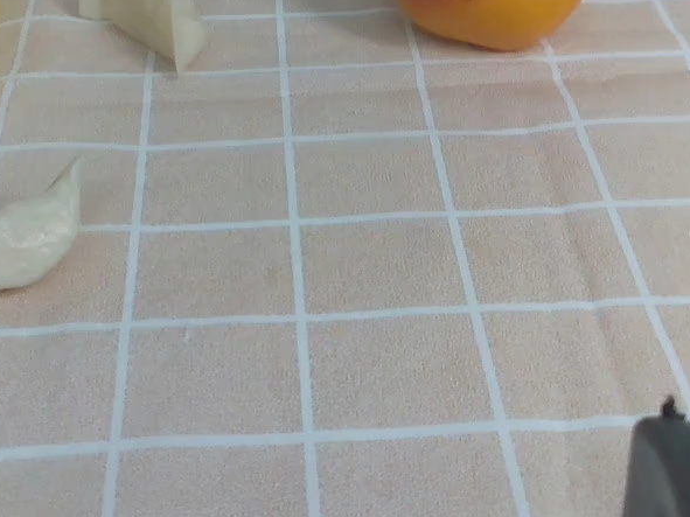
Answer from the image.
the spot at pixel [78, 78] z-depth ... 37.3 cm.
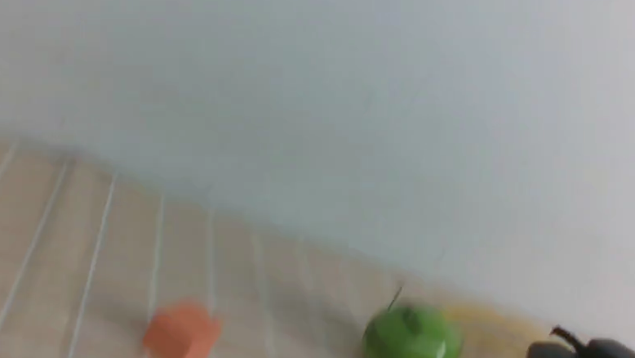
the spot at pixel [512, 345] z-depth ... 73.1 cm.
